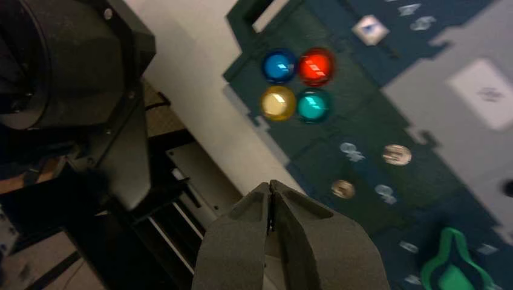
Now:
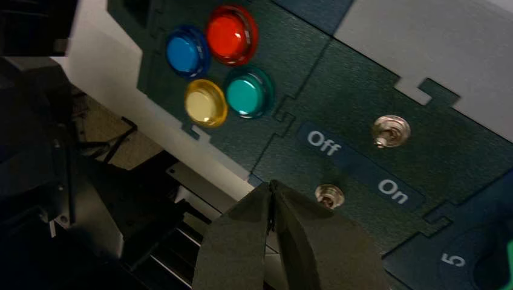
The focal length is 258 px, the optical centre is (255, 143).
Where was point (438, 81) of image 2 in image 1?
[433, 134]
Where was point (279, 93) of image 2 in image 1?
[334, 112]
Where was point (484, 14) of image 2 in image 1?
[462, 105]
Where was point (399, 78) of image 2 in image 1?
[411, 125]
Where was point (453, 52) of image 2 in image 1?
[443, 120]
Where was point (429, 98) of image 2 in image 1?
[425, 141]
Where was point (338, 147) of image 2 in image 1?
[363, 157]
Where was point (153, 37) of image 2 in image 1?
[256, 47]
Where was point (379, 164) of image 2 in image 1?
[383, 174]
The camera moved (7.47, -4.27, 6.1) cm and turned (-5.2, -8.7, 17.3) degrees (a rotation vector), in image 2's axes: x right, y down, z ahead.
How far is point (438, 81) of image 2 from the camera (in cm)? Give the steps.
In image 1: (433, 134)
Lens distortion: small
Without the rotation = (433, 134) rotated by (5.2, 8.7, -17.3) degrees = (485, 41)
Parallax in x = 485 - 438 = 47 px
Pixels from centre = 485 - 255 = 230 px
Depth = (focal length * move right - pixels from centre * move ahead) / parallax = (258 * 7.47 - 230 * 6.1) / 47 = (1927.26 - 1403) / 47 = 524.26 / 47 = 11.2 cm
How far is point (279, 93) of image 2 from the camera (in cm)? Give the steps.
In image 1: (334, 112)
Lens distortion: small
Without the rotation = (334, 112) rotated by (5.2, 8.7, -17.3) degrees = (363, 55)
Parallax in x = 363 - 279 = 84 px
Pixels from centre = 363 - 255 = 108 px
Depth = (focal length * move right - pixels from centre * move ahead) / parallax = (258 * 7.47 - 108 * 6.1) / 84 = (1927.26 - 658.8) / 84 = 1268.46 / 84 = 15.1 cm
